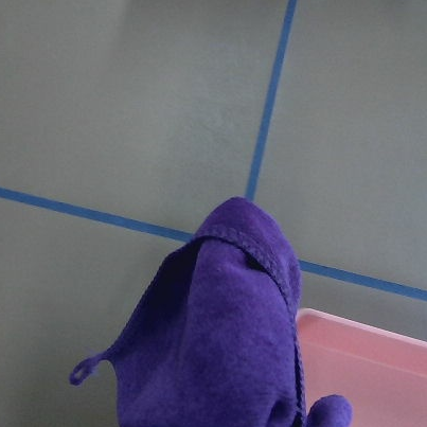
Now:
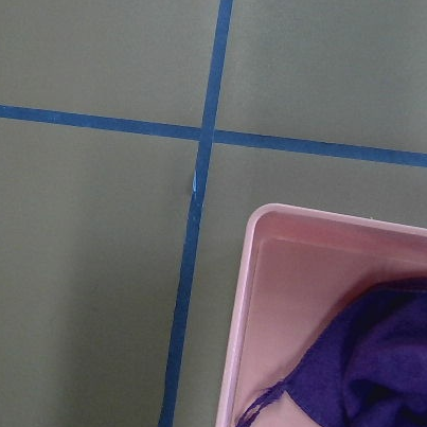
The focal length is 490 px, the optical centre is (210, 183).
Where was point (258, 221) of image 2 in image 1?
[297, 322]
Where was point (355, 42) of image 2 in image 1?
[350, 195]
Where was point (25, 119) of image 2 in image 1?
[96, 219]
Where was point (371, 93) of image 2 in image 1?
[360, 234]
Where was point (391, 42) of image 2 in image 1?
[375, 199]
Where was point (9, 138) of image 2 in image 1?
[80, 233]
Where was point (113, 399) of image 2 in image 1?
out of view
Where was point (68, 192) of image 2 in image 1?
[125, 283]
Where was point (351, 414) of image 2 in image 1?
out of view
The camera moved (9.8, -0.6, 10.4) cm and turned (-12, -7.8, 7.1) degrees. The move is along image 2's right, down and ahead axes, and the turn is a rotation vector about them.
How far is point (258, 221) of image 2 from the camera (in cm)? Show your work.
In image 1: (297, 322)
Lens distortion: small
With the camera's turn undone = (297, 322) rotated by (12, 7.8, -7.1) degrees = (374, 203)
Shift in x = 374 - 258 = 116 px
Pixels from centre = 374 - 210 = 164 px
Depth = (focal length * move right - pixels from centre * move ahead) / shift = (490 * 9.8 - 164 * 10.4) / 116 = (4802 - 1705.6) / 116 = 3096.4 / 116 = 26.7 cm
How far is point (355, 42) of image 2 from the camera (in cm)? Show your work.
In image 1: (350, 195)
Lens distortion: small
With the camera's turn undone = (350, 195) rotated by (12, 7.8, -7.1) degrees = (423, 66)
Shift in x = 423 - 355 = 68 px
Pixels from centre = 423 - 210 = 213 px
Depth = (focal length * move right - pixels from centre * move ahead) / shift = (490 * 9.8 - 213 * 10.4) / 68 = (4802 - 2215.2) / 68 = 2586.8 / 68 = 38.0 cm
